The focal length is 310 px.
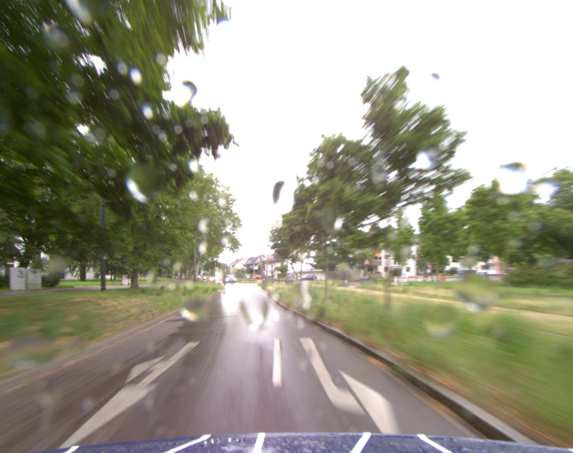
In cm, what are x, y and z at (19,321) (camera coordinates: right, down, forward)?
(-636, 222, 662)

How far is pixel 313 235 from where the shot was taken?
13.2 m

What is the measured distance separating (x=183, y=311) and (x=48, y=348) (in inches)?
305

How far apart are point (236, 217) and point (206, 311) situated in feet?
135

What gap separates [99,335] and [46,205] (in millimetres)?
6102

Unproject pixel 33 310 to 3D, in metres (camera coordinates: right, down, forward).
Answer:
(-8.25, 2.68, 9.15)

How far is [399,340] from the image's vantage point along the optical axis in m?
7.53

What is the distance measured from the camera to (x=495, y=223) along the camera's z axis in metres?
17.7

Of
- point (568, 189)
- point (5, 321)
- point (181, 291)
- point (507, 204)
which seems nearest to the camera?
point (5, 321)

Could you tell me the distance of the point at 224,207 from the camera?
51863 millimetres

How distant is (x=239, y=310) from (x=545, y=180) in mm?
30099

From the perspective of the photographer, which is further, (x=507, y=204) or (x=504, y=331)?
(x=507, y=204)

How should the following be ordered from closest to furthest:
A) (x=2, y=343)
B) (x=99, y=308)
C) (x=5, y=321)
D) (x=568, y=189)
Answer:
(x=2, y=343) → (x=5, y=321) → (x=99, y=308) → (x=568, y=189)

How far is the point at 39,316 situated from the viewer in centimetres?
852

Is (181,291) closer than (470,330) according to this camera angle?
No

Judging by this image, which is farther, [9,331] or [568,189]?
[568,189]

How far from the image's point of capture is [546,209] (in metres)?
28.5

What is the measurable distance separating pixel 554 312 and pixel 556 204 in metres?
24.3

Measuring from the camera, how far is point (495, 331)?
19.7 feet

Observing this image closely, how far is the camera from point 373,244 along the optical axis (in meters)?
8.72

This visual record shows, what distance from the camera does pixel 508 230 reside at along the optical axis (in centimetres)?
1679

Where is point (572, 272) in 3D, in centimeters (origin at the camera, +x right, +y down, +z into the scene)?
(2227, 383, 2615)

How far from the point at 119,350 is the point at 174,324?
3.80m
